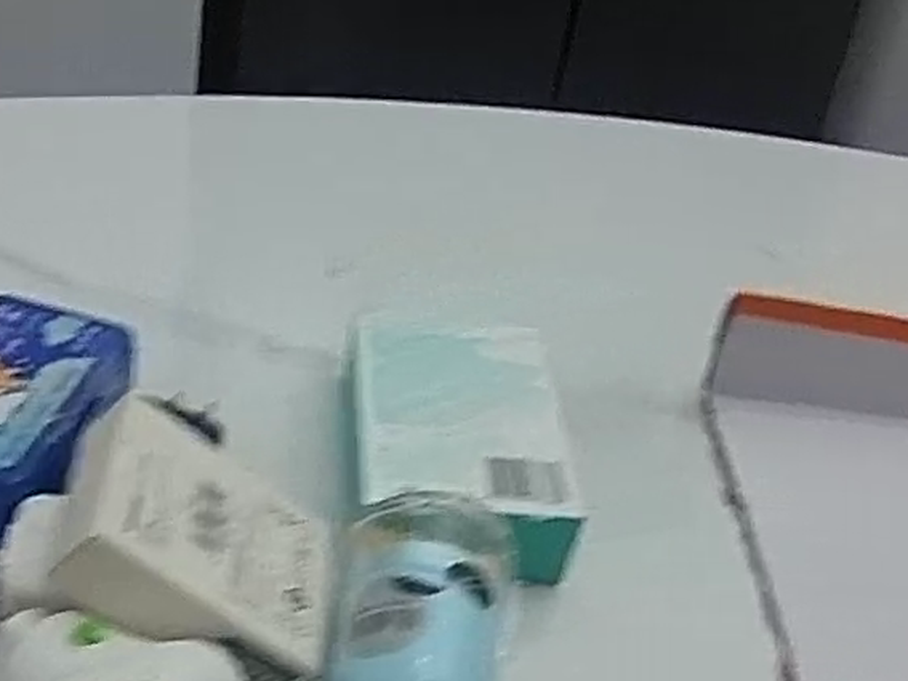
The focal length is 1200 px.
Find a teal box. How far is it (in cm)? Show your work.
Position in the image: (455, 414)
Opposite edges: (353, 450), (570, 450)
Apparent size = 570 − 353 = 217 px
True size ≈ 7.3 cm
Distance = focal length × true size / apparent size = 1200 × 7.3 / 217 = 40.4 cm
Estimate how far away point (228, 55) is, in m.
1.372
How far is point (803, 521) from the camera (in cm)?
41.9
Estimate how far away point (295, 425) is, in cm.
42.8
